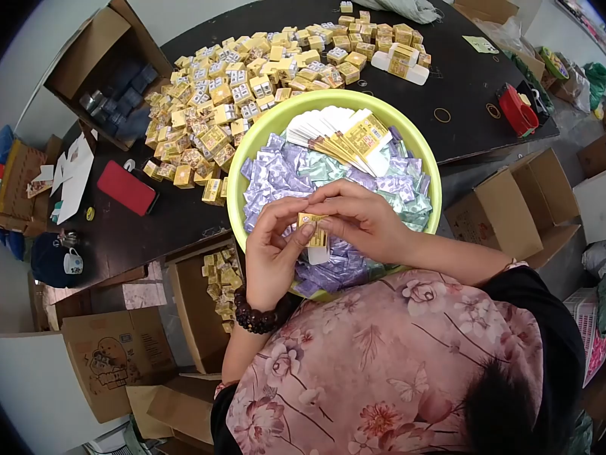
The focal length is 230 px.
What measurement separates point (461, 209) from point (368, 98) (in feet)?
2.484

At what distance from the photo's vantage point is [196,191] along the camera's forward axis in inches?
20.23

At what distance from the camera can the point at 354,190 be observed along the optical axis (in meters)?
0.259

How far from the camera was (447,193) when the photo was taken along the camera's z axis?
1.001 meters

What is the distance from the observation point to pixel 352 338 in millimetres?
210

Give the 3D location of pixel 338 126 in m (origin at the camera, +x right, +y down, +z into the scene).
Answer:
(0.058, -0.169, 0.359)

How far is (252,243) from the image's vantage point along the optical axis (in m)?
0.259

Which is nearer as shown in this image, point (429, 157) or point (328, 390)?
point (328, 390)

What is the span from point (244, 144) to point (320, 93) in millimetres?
155

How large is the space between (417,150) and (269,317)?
35.2 cm

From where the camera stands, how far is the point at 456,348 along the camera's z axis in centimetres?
14.8

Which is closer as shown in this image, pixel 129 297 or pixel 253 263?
pixel 253 263

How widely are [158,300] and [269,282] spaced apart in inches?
52.25

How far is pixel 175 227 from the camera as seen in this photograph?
512mm

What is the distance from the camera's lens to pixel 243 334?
29.4cm

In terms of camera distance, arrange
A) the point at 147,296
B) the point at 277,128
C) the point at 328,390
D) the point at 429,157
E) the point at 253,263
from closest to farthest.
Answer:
the point at 328,390
the point at 253,263
the point at 429,157
the point at 277,128
the point at 147,296

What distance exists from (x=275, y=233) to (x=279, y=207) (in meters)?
0.059

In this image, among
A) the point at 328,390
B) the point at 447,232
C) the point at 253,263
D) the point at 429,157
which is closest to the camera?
the point at 328,390

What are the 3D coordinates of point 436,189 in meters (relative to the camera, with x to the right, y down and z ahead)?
(0.228, -0.067, 0.347)

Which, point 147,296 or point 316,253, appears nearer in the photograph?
point 316,253

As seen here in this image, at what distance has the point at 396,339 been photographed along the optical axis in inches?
7.24

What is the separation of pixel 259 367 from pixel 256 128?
358 mm

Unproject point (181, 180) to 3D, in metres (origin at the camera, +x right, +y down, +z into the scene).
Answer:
(-0.291, -0.113, 0.495)
